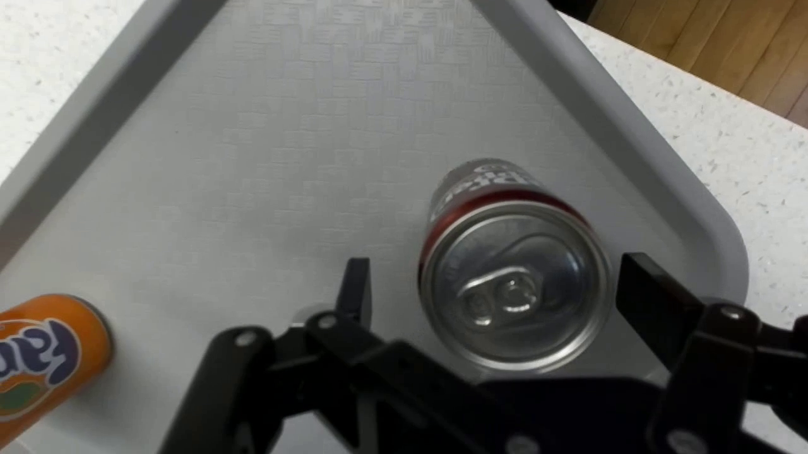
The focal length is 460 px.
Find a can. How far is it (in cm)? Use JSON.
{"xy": [514, 275], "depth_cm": 14.7}
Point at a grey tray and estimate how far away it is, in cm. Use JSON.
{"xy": [231, 168], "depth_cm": 25.1}
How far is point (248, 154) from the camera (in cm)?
24.9
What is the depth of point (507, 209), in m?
0.145
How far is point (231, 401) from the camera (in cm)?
8.8
